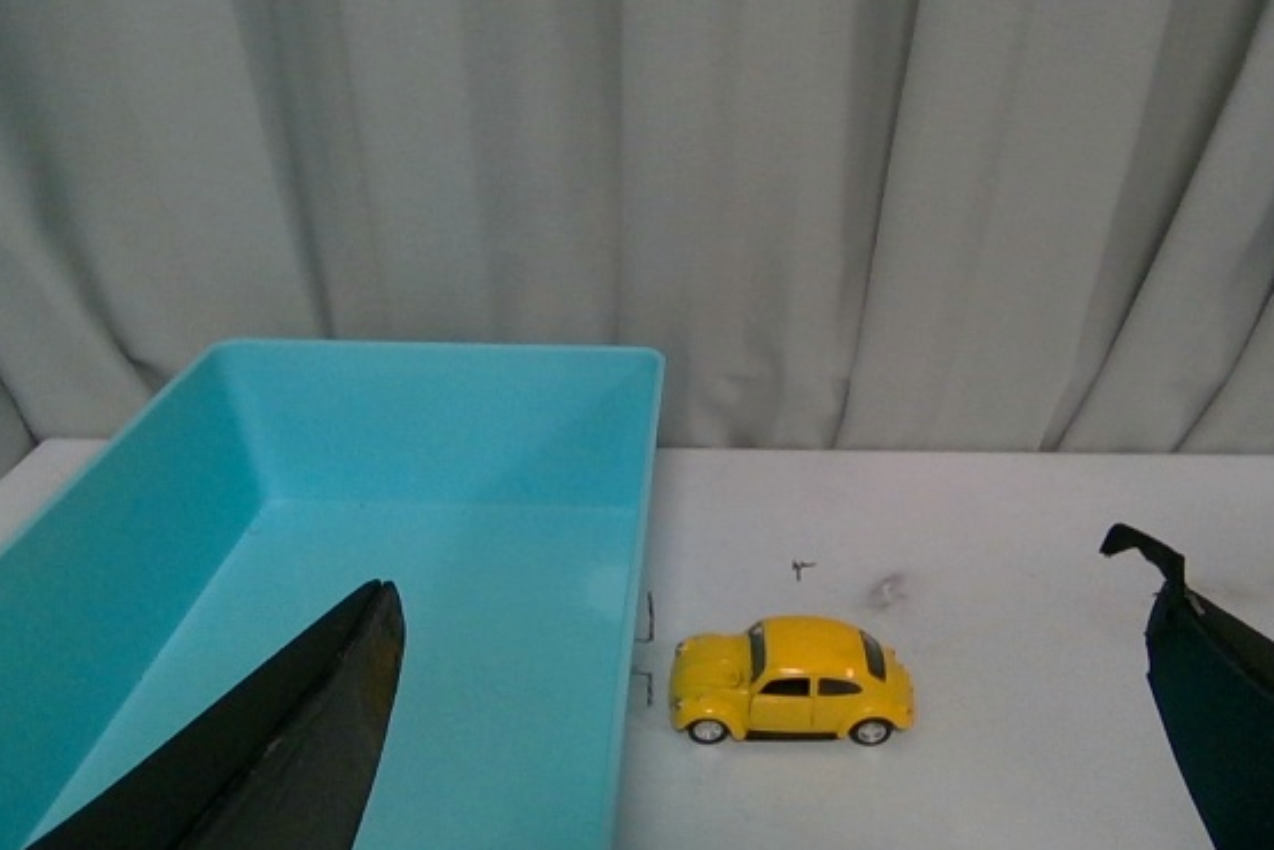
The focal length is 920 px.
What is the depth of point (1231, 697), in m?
0.085
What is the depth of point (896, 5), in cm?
43.2
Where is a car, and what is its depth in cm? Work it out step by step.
Pixel: (804, 674)
Edges: (671, 678), (910, 682)
Size in the image = √((910 − 671)² + (682 − 678)²) = 239 px
True size ≈ 10.1 cm
Distance from the camera = focal length × true size / size in the image = 920 × 10.1 / 239 = 38.9 cm
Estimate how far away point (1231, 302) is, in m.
0.509
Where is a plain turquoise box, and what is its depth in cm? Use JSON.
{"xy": [294, 472], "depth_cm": 51.7}
